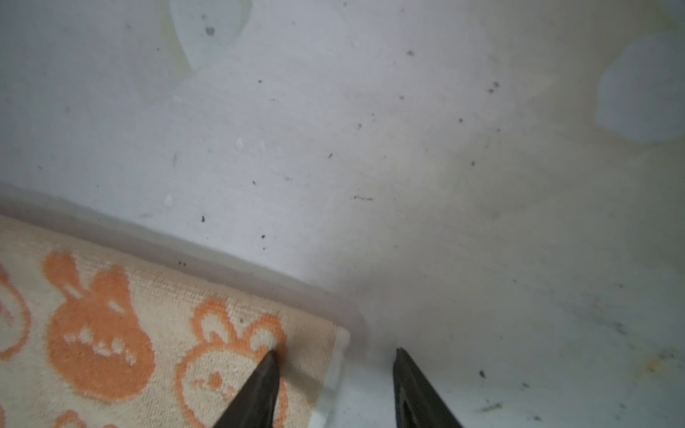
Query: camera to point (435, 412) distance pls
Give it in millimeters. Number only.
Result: 63
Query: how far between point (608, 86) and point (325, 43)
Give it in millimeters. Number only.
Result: 97
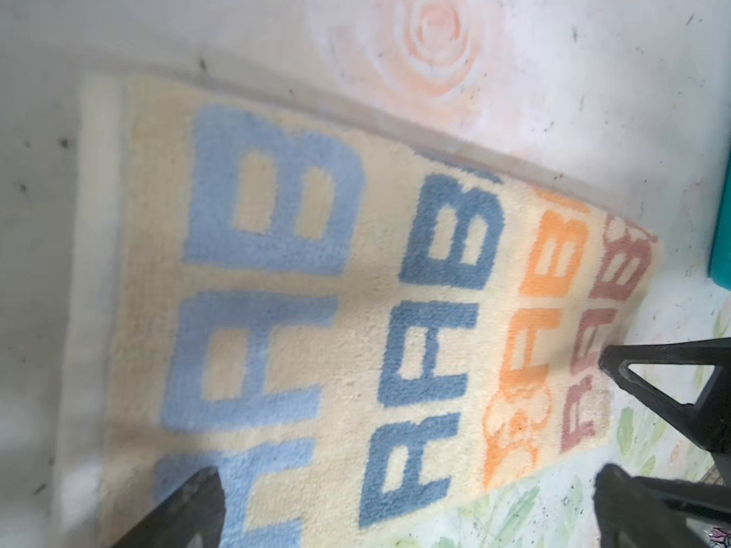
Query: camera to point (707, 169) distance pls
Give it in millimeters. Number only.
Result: 281
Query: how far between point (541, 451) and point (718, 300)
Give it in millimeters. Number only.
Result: 322
